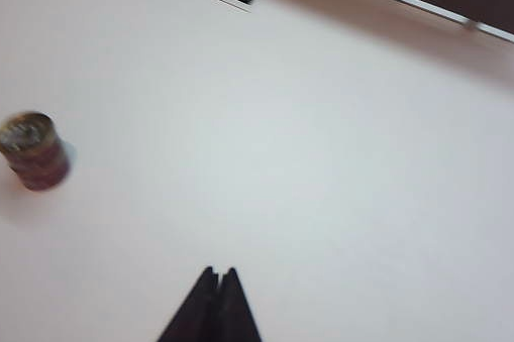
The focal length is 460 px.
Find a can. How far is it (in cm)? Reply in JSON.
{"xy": [27, 138], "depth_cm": 45.1}
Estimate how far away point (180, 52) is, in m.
0.641
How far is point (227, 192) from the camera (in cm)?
51.4
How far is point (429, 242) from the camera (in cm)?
49.5
